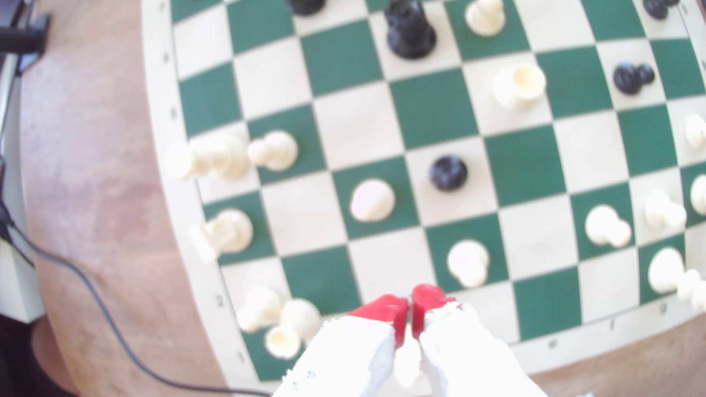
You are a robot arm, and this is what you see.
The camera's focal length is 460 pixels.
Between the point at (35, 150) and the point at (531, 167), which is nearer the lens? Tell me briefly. Looks like the point at (531, 167).
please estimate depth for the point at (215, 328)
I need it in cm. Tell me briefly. 24.0 centimetres or so.
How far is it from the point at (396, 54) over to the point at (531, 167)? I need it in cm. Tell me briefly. Straight line: 8.4 centimetres.
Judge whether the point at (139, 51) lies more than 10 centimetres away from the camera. yes
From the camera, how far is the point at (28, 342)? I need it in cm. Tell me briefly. Around 41.1 centimetres.
